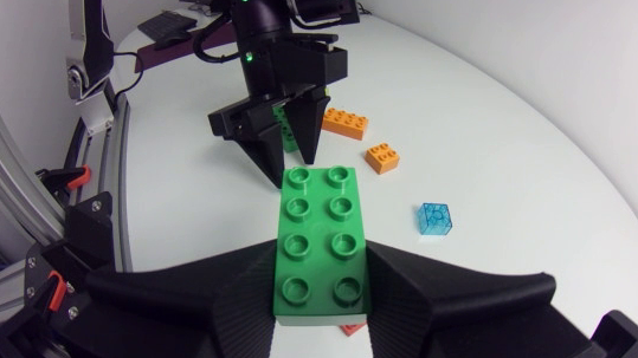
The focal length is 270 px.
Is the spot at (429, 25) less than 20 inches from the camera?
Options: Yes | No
No
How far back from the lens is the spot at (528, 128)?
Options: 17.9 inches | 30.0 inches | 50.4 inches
17.9 inches
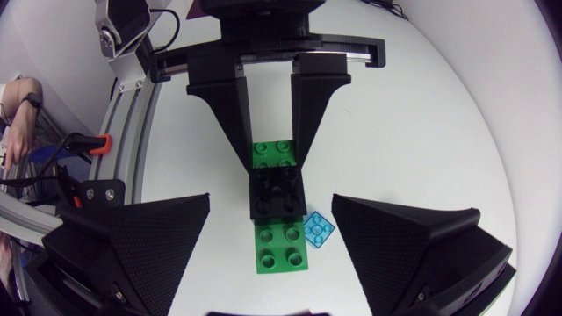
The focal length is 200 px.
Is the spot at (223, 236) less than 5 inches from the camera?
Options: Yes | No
No
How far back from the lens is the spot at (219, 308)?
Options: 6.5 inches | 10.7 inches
6.5 inches
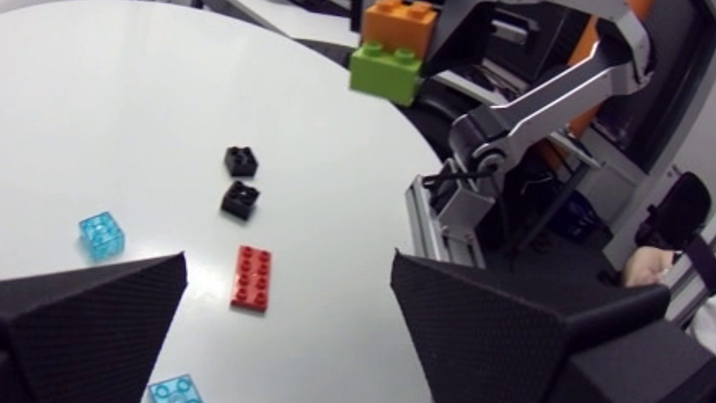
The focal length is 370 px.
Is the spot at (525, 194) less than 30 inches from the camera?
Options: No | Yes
No
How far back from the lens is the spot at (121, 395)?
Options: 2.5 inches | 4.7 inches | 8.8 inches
2.5 inches
